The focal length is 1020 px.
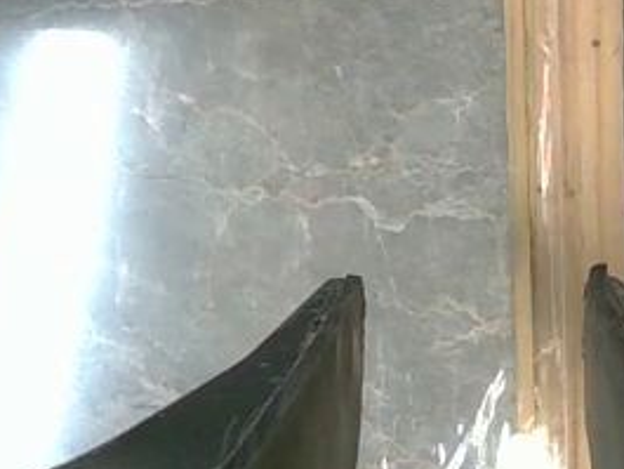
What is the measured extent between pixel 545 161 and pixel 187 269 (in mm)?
100

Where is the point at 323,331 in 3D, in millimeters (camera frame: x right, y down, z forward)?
(2, 11, 118)

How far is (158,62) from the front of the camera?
8.88 inches

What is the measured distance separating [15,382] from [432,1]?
0.518 feet

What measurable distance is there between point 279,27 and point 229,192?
0.038 metres

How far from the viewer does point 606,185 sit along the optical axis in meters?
0.157

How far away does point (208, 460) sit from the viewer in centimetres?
8.4

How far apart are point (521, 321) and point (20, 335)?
152 mm

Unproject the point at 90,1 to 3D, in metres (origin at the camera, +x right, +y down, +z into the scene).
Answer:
(-0.048, -0.052, 0.235)

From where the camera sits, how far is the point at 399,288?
0.199 meters

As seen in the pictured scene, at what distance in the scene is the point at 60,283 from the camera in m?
0.260

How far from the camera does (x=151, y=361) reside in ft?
0.803

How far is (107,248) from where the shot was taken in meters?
0.247

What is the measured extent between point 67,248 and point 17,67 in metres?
0.045

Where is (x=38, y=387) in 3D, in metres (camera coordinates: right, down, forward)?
(-0.067, 0.038, 0.273)

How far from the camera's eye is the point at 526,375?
0.538ft

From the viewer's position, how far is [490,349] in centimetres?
18.8
